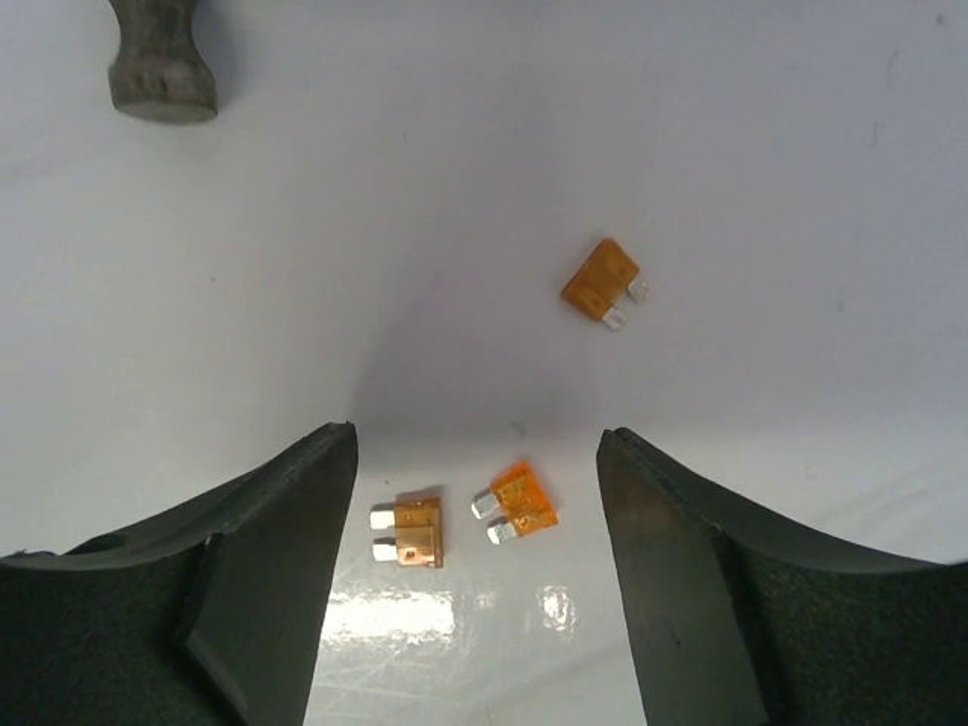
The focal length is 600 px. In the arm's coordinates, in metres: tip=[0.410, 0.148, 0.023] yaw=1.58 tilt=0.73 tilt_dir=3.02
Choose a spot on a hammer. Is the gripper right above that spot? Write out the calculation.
Hammer: pixel (159, 76)
Going straight down, the gripper lands at: (463, 429)
Offset right in the picture ≈ -0.061 m
Offset up in the picture ≈ 0.080 m
Picture right, in the arm's axes = (cos(yaw), sin(yaw)) = (cos(1.58), sin(1.58)) = (-0.009, 1.000)
Picture up, in the arm's axes = (-sin(yaw), cos(yaw)) = (-1.000, -0.009)
Move = offset right · picture right + offset up · picture up = -0.061 · (-0.009, 1.000) + 0.080 · (-1.000, -0.009) = (-0.079, -0.062) m
Target = tip + move = (0.410, 0.148) + (-0.079, -0.062) = (0.331, 0.086) m
Distance to move = √((-0.079)² + (-0.062)²) = 0.100 m
Lined up (within 0.02 m)? 0.100 ≥ 0.02, so no
